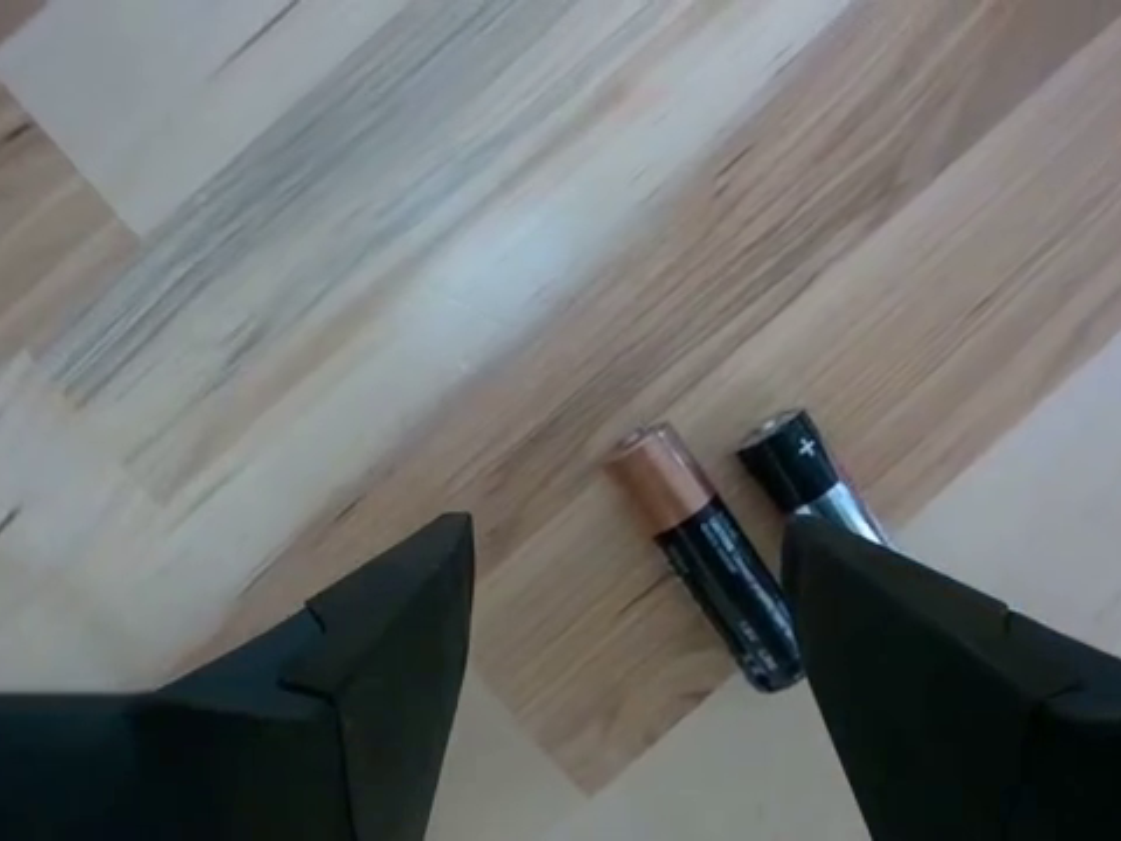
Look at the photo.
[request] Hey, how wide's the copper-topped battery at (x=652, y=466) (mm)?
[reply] 13 millimetres
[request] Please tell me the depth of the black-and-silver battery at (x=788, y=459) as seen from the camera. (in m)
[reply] 0.13 metres
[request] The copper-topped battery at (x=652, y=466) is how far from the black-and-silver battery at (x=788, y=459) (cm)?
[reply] 2 centimetres
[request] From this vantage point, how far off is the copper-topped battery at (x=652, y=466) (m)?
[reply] 0.13 metres
